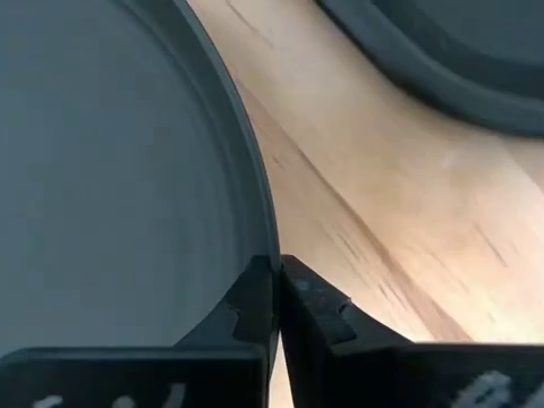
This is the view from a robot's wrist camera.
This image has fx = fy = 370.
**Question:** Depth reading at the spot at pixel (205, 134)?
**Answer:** roughly 12.1 cm

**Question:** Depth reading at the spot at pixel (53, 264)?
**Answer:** roughly 13.9 cm

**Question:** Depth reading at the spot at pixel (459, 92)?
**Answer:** roughly 10.1 cm

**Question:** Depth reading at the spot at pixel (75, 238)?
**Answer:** roughly 13.6 cm

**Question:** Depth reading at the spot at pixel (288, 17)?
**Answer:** roughly 12.1 cm

